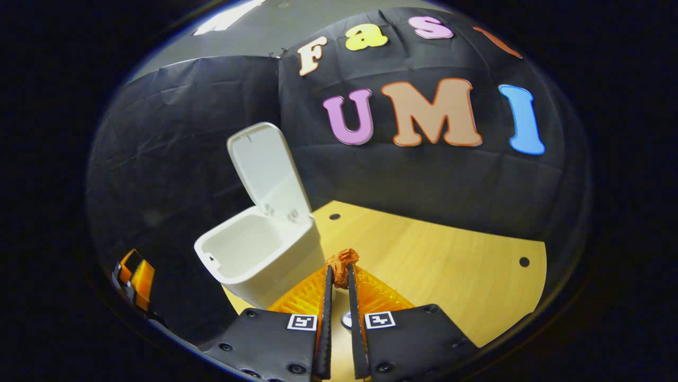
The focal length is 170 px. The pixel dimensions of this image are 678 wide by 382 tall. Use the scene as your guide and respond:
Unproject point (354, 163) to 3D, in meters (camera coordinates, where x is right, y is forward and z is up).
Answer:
(0.105, 0.858, 0.255)

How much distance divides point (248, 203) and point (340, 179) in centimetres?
72.6

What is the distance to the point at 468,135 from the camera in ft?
1.400

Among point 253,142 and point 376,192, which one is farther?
point 376,192

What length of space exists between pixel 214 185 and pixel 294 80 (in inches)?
39.21

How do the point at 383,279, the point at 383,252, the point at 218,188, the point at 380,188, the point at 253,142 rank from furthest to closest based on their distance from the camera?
the point at 218,188 → the point at 380,188 → the point at 383,252 → the point at 383,279 → the point at 253,142

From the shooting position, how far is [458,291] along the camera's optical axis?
0.970 feet

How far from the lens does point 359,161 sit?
0.827 metres

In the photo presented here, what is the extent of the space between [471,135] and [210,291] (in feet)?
5.610

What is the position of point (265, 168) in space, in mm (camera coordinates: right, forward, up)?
(-122, 287, 80)

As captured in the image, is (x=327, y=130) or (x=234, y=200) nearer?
(x=327, y=130)

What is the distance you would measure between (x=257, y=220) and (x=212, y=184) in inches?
38.01

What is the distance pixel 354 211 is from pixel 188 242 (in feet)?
3.861

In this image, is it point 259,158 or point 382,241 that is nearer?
point 259,158

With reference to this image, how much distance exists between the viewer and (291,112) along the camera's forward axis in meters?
1.035

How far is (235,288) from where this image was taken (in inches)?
6.46

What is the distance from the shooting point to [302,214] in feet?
0.966

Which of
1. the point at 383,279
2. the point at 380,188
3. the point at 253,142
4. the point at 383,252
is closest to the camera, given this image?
the point at 253,142

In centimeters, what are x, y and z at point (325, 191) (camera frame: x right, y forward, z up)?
(-5.3, 108.8, 11.9)

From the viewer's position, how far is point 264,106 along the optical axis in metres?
1.047

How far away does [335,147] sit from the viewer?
89.6cm

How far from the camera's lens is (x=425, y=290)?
0.337 metres

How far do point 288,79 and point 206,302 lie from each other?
1.894 metres
